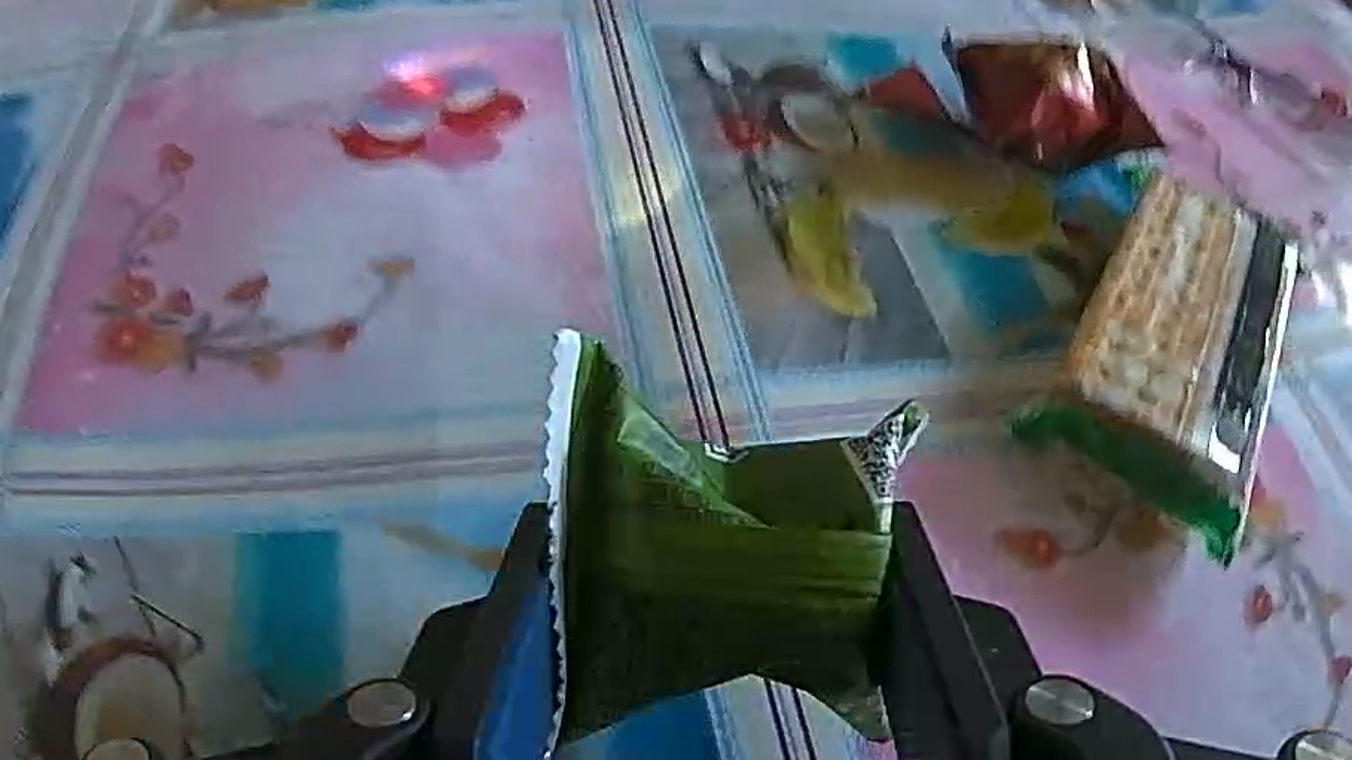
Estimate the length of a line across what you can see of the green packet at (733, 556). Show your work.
Physical span: about 4.0 cm
Endpoints: (554, 535), (886, 574)
Span in pixels = sqrt((886 - 554)^2 + (574 - 535)^2) = 334 px
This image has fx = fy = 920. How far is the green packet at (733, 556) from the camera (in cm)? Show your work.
Distance = focal length * physical span / span in pixels = 920 * 4.0 / 334 = 11.0 cm
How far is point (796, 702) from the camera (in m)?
0.133
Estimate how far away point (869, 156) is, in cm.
23.0
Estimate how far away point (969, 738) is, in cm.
7.3
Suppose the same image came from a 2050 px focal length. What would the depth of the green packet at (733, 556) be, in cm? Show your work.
Distance = focal length * physical span / span in pixels = 2050 * 4.0 / 334 = 24.6 cm
